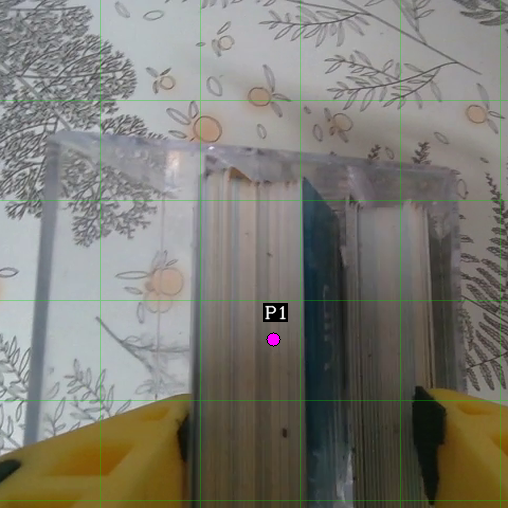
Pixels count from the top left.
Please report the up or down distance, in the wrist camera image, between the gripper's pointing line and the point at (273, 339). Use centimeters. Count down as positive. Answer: -2.1
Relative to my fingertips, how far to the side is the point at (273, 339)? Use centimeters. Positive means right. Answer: -0.8
